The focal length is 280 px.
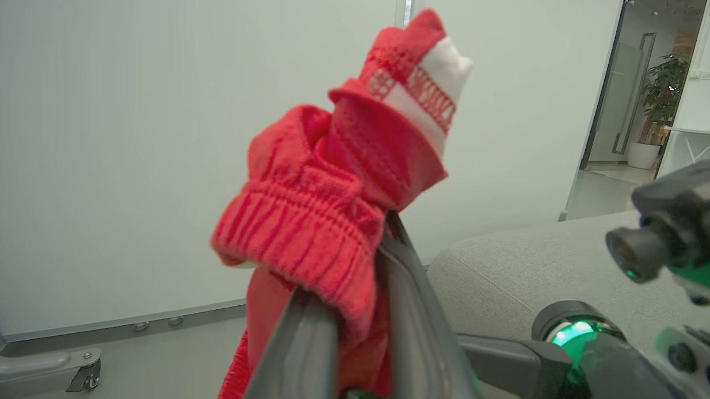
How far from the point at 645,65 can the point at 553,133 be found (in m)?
4.364

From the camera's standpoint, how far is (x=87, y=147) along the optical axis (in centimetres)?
55.0

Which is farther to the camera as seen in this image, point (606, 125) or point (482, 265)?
point (606, 125)

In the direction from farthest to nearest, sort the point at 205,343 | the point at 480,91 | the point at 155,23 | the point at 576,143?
the point at 576,143 > the point at 480,91 > the point at 205,343 > the point at 155,23

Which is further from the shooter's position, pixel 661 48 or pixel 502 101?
pixel 661 48

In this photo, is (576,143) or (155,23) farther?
(576,143)

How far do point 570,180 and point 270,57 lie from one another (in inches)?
53.05

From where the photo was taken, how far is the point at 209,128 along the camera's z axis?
0.632 metres

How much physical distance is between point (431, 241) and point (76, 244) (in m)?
0.997

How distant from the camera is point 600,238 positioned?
26.09 inches

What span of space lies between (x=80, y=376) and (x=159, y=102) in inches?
23.78

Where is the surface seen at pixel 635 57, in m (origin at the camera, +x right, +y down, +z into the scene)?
(3.804, -1.925, 3.515)

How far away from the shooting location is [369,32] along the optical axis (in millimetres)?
704

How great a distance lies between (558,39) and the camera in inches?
37.87

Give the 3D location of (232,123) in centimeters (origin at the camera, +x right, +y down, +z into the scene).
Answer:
(-28.7, -17.9, 64.7)

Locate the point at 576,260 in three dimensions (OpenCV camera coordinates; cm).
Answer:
(45.1, 12.4, 56.3)

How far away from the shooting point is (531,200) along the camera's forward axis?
1185mm

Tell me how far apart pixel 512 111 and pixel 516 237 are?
54.8 cm

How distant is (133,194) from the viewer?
0.611 m

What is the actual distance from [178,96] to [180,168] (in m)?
0.159

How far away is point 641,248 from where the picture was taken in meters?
0.079

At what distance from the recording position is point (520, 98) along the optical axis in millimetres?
980

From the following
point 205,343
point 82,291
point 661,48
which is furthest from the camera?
point 661,48
